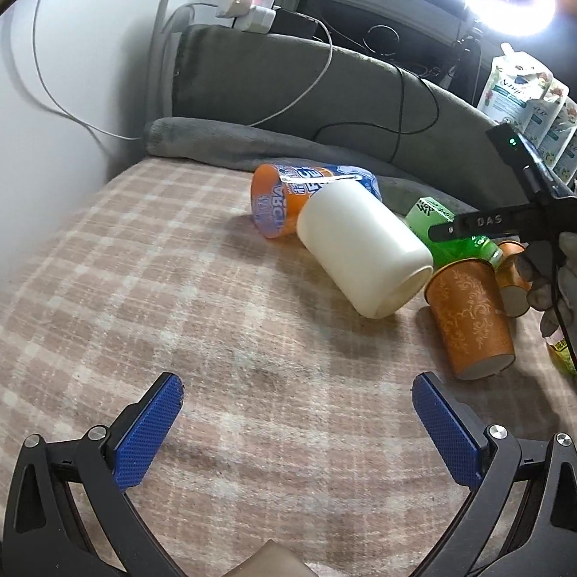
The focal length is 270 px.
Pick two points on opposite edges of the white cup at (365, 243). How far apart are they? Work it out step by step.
Actual span: about 6.6 cm
Edges: (328, 273), (398, 218)
Apparent span = sqrt((398 - 328)^2 + (273 - 218)^2) = 89 px
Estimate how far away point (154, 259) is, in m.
0.19
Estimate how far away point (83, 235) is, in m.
0.19
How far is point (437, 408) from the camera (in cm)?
8.5
